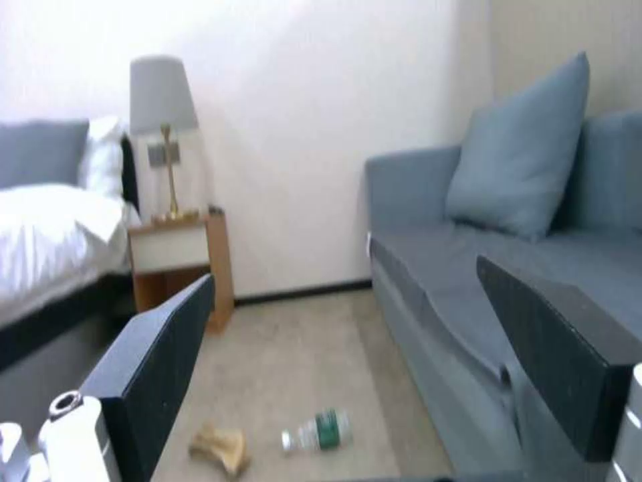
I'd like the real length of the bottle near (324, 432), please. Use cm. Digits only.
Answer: 18.4
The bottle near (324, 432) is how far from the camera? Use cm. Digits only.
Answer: 84.5
